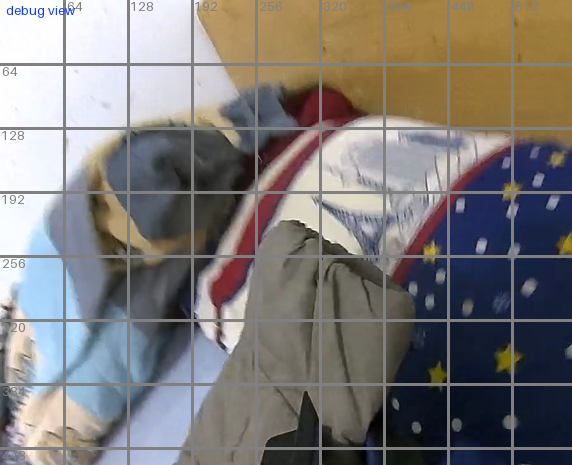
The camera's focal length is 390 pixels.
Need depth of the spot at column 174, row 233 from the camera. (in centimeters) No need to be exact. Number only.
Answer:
45
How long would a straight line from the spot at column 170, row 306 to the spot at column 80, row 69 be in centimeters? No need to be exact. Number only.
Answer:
63
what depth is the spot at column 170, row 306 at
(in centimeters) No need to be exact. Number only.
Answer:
51
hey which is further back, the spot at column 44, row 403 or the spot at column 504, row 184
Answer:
spot at column 44, row 403
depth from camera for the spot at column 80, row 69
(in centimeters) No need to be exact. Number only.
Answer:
75
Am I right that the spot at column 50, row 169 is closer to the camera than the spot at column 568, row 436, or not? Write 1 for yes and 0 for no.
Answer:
0
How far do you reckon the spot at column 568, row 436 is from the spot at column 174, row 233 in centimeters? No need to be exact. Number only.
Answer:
43
